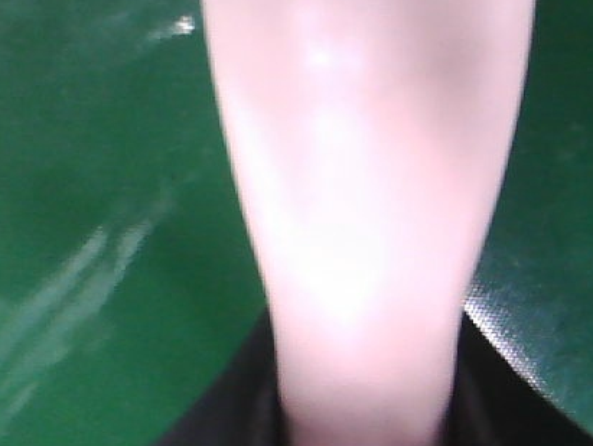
### What distance separates the spot at pixel (334, 274) from the camera?
3.5 in

### What distance separates the spot at pixel (240, 85) from the camera?
3.5 in

### What distance separates the spot at pixel (62, 121) from the camera?
6.2 in

### What distance separates the spot at pixel (577, 15) from the camera?
5.4 in

### What distance separates the spot at pixel (55, 438) from the camera?
8.0 in

